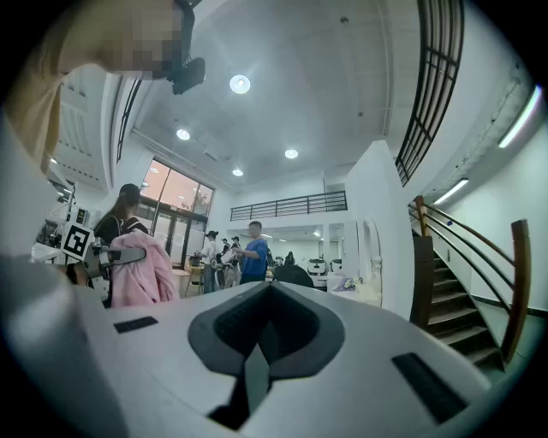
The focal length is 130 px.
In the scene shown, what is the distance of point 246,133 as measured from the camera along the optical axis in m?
4.30

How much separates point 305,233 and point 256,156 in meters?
3.96

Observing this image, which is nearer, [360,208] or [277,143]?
[360,208]

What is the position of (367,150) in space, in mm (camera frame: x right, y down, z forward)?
(890, -644, 987)

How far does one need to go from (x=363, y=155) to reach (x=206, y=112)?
4.99 meters

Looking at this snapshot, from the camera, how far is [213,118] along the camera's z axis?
3.68m

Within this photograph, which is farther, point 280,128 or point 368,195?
point 280,128

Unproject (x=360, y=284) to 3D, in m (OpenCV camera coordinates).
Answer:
(1.049, 0.805, 1.289)

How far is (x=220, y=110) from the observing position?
3465 millimetres

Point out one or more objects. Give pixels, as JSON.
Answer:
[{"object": "garment", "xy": [140, 276]}, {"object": "chair", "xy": [291, 276]}]

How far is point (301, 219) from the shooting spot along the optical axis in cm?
485.1

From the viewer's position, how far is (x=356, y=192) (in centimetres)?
206.9

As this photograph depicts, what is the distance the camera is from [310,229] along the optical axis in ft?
16.64

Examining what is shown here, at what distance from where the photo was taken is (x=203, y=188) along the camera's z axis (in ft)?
19.39

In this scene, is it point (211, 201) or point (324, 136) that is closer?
point (324, 136)

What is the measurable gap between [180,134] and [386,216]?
579.5 cm

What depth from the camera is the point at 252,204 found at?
20.123 ft

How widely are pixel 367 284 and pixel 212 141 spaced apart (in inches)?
243.64
